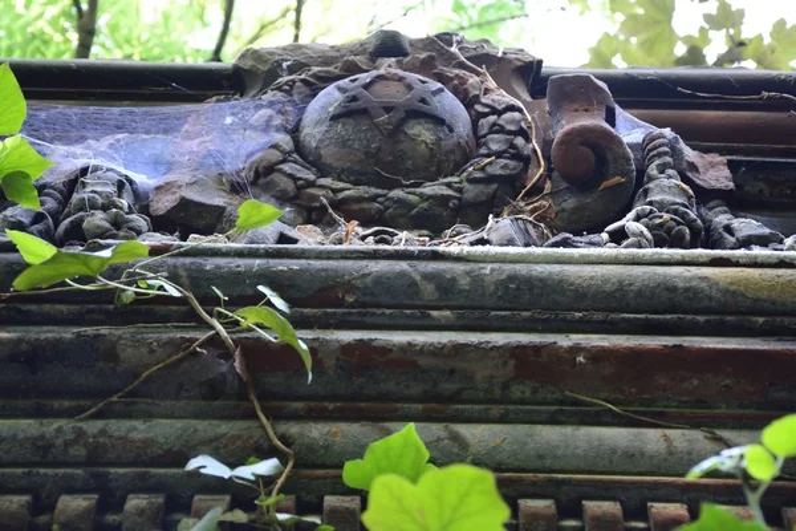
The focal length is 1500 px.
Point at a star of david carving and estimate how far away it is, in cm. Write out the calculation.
Pixel: (390, 106)
Opposite edges: (337, 104), (438, 104)
Size in the image = 438 - 337 = 101 px
True size ≈ 11.3 cm
Depth = focal length · true size / size in the image = 1500 · 11.3 / 101 = 167.8 cm
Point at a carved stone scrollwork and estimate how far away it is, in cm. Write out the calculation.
Pixel: (587, 154)
Opposite edges: (577, 75), (596, 226)
Size in the image = √((596 - 577)² + (226 - 75)²) = 152 px
True size ≈ 16.4 cm
Depth = focal length · true size / size in the image = 1500 · 16.4 / 152 = 161.8 cm
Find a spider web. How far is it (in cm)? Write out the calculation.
Pixel: (162, 136)
Opposite edges: (27, 138), (295, 128)
Size in the image = √((295 - 27)² + (138 - 128)²) = 268 px
True size ≈ 31.6 cm
Depth = focal length · true size / size in the image = 1500 · 31.6 / 268 = 176.9 cm
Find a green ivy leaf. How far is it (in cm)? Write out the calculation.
Pixel: (77, 264)
Opposite edges: (13, 282), (147, 247)
Size in the image = √((147 - 13)² + (282 - 247)²) = 138 px
True size ≈ 10.0 cm
Depth = focal length · true size / size in the image = 1500 · 10.0 / 138 = 108.7 cm
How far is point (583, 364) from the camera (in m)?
1.24
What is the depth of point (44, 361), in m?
1.25
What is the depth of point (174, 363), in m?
1.24
